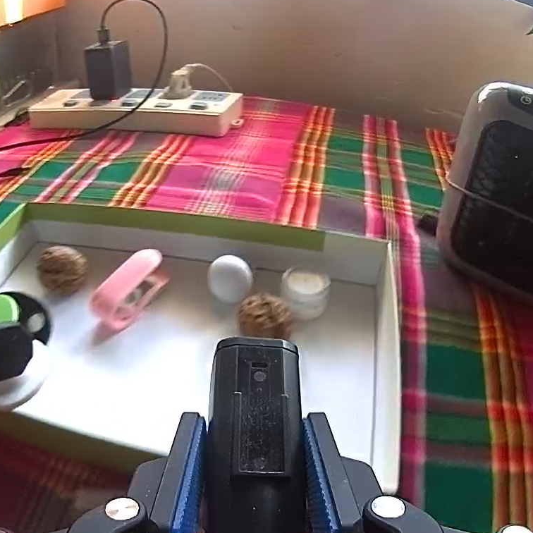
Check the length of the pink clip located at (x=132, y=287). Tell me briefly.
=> 0.048 meters end to end.
